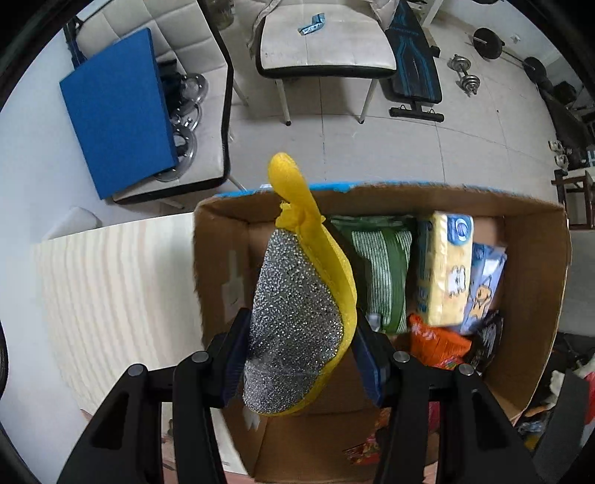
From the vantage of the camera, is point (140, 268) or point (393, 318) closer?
point (393, 318)

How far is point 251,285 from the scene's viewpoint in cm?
20.1

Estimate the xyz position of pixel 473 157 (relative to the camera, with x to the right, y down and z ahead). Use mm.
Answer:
(874, -453, 842)

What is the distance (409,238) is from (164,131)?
0.538 metres

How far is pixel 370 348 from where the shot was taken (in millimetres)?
81

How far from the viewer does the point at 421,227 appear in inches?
6.54

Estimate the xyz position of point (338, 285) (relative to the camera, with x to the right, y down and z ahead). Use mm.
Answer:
(14, 15, 88)

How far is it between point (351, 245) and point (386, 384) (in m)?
0.116

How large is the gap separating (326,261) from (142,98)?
565mm

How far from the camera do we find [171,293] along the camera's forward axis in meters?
0.220

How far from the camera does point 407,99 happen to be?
2.676ft

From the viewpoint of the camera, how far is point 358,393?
0.701 ft

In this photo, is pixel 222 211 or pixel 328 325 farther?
pixel 222 211

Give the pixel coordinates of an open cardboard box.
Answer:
[539, 260]

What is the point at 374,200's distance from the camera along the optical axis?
12.8 cm

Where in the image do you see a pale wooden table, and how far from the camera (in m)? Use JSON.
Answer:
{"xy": [111, 290], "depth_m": 0.221}

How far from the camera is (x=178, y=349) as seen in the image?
0.224 m

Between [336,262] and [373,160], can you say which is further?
[373,160]
